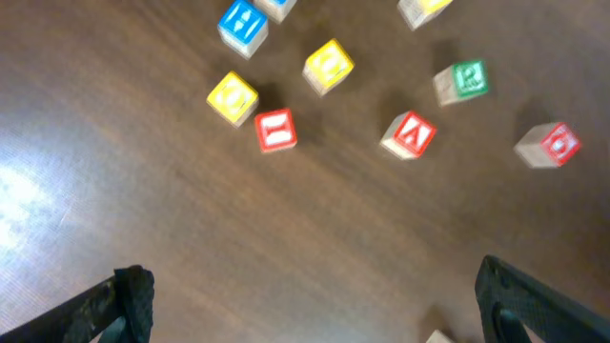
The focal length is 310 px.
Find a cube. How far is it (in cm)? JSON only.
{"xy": [547, 147], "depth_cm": 28.1}
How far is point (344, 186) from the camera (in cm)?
29.4
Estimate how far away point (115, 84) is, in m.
0.276
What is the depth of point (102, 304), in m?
0.071
